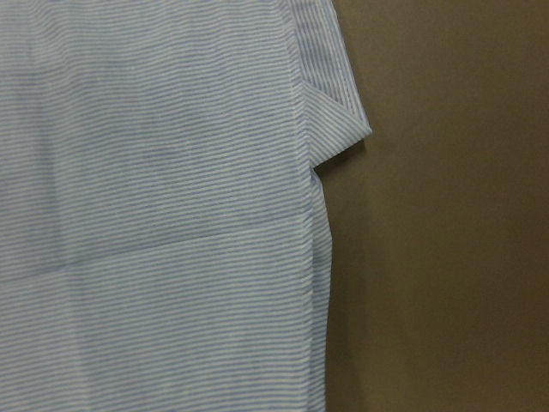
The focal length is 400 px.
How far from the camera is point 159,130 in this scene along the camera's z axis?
0.225m

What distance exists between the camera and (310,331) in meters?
0.197

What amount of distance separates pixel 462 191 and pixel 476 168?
0.016 meters

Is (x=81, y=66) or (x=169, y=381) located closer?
(x=169, y=381)

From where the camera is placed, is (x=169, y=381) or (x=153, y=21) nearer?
(x=169, y=381)

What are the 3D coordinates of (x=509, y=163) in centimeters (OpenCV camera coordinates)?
(13.3, -2.3, 22.5)

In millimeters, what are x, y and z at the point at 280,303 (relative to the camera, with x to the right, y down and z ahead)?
(3, 51, 204)

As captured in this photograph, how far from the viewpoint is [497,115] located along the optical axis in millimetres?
228

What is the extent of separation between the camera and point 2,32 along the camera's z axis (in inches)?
9.21

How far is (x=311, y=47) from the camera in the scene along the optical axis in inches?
9.06

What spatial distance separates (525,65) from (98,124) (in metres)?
0.250

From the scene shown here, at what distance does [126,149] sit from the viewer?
223 millimetres

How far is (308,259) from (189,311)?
0.226 ft

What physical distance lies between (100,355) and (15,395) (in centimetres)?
4.8

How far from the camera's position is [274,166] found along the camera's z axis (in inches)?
8.37

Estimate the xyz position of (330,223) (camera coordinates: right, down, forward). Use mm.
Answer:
(31, 11, 223)

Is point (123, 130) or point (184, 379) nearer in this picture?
point (184, 379)

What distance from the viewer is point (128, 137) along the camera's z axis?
22.4 cm

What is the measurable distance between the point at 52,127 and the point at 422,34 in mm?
222

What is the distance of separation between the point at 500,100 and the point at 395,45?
0.069 meters

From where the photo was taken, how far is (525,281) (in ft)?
0.712
